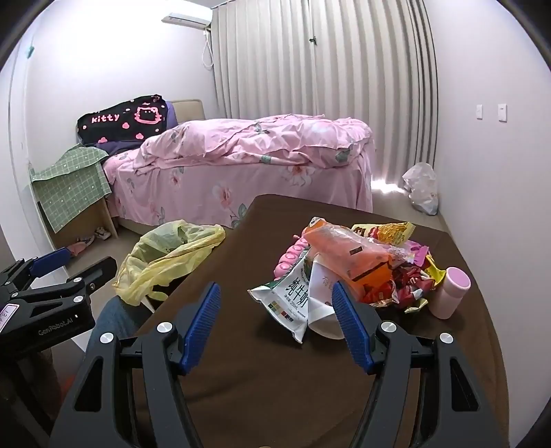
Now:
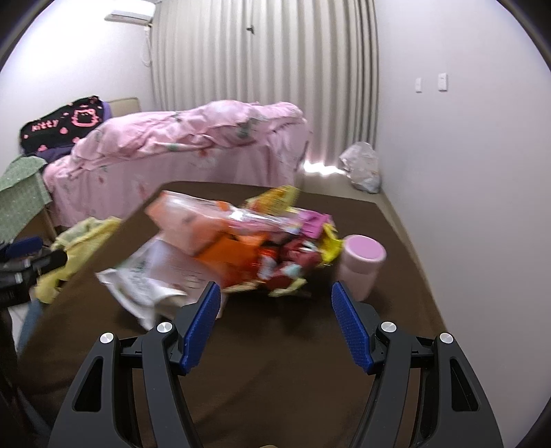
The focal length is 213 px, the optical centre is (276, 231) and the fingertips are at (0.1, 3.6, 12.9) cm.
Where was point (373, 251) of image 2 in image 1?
[465, 280]
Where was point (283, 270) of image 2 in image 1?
[412, 293]
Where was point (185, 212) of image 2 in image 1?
[353, 244]
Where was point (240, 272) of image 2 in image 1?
[378, 293]
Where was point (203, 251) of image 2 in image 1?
[361, 276]
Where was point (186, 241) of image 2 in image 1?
[348, 267]
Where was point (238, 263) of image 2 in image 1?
[378, 285]
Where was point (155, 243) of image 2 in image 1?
[313, 266]
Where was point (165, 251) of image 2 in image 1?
[322, 273]
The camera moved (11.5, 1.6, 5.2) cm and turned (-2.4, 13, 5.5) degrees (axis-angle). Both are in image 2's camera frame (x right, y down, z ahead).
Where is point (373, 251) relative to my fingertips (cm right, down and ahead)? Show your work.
In image 1: (465, 280)
Lens distortion: too large to triangulate
Depth by eye ≈ 21.7 cm
Right of the camera ≈ 10.7 cm
Down from the camera ≈ 2.2 cm
From the fingertips = (right, down, depth) - fingertips = (10.7, 2.2, 21.7) - (0.1, 3.6, 12.9) = (10.6, -1.4, 8.8) cm
Between the fingers? no
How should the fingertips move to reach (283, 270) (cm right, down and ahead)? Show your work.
In image 1: (412, 293)
Lens distortion: too large to triangulate
Depth by eye ≈ 20.3 cm
Right of the camera = (x - centre x) · depth / focal length = (283 - 276) · 20.3 / 213 = 0.7 cm
Down from the camera = (y - centre y) · depth / focal length = (270 - 231) · 20.3 / 213 = 3.7 cm
From the fingertips = (right, down, depth) - fingertips = (0.7, 3.7, 20.3) - (0.1, 3.6, 12.9) = (0.6, 0.1, 7.4) cm
Between the fingers? no
